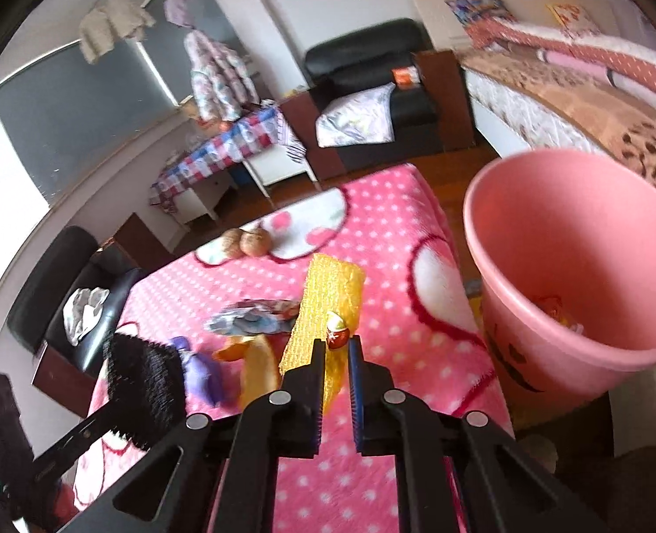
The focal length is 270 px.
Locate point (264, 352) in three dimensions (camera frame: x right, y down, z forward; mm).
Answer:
(-51, 68, 204)

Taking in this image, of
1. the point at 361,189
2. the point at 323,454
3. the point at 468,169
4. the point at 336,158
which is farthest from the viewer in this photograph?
the point at 336,158

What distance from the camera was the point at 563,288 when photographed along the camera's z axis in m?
0.259

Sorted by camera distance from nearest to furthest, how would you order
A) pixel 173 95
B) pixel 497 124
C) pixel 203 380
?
pixel 203 380 → pixel 497 124 → pixel 173 95

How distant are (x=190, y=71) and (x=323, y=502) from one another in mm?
2811

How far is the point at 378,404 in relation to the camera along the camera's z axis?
76 millimetres

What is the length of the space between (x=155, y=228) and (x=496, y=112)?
2313 millimetres

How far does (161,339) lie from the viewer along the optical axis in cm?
31.3

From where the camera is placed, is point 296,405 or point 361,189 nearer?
point 296,405

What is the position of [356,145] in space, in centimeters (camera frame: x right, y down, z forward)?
(15.0, -65.3, 135.6)

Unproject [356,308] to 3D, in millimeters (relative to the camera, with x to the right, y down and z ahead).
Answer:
(15, 22, 140)

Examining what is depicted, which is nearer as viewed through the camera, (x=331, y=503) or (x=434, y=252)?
(x=331, y=503)

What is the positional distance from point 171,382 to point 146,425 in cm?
3.7

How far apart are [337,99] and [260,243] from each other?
1.451 meters

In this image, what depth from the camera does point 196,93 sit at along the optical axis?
1.382m

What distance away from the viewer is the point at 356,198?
30.6cm

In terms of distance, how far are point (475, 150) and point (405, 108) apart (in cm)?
42.2

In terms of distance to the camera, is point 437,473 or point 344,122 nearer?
point 437,473

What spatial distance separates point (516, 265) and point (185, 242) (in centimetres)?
231.8

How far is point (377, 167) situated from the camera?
1424 mm

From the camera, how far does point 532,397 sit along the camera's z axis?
0.174m

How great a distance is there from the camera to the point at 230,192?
2.255 m

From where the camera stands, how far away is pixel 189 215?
79.74 inches
